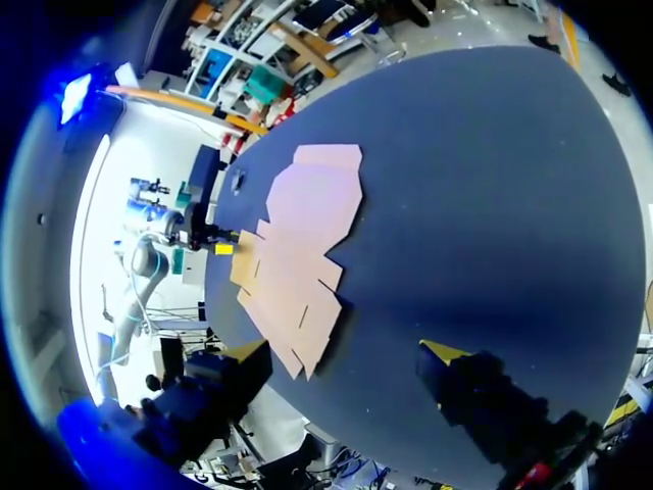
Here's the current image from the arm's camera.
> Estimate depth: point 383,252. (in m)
The camera is 0.261 m from point 383,252.
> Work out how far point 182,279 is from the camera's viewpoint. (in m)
Roughly 2.303 m.
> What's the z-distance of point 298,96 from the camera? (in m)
Roughly 1.964 m from the viewpoint.
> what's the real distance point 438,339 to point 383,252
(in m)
Best guess: 0.123 m.
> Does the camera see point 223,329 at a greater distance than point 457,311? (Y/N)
Y.
